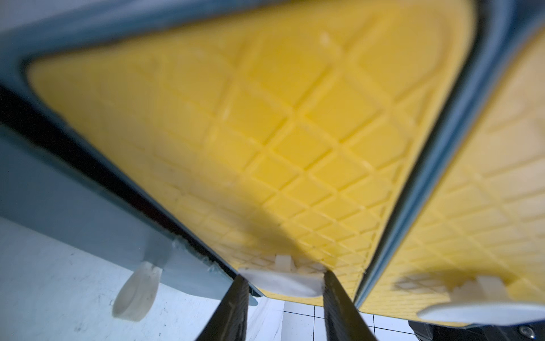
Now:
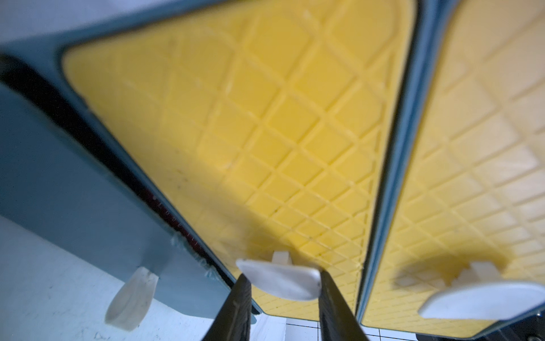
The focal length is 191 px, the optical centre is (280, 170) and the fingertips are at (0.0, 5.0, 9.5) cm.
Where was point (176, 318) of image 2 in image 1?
[182, 295]
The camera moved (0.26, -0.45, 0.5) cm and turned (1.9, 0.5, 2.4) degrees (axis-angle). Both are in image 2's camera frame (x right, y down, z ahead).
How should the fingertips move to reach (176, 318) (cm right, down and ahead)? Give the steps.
In image 1: (182, 295)
Lens distortion: small
Without the rotation = (182, 295) rotated by (-1.9, -0.5, -2.4) degrees = (183, 309)
Shift in y = 309 - 318 = -9 px, too small to triangulate
Estimated depth ≈ 16.8 cm
Right of the camera ≈ -9.1 cm
Down from the camera ≈ 12.1 cm
Offset = (right, down, depth) - fingertips = (-9.1, 12.1, 16.8) - (0.0, 5.0, 9.5) = (-9.1, 7.1, 7.3) cm
Would the fingertips close on that exact spot? no
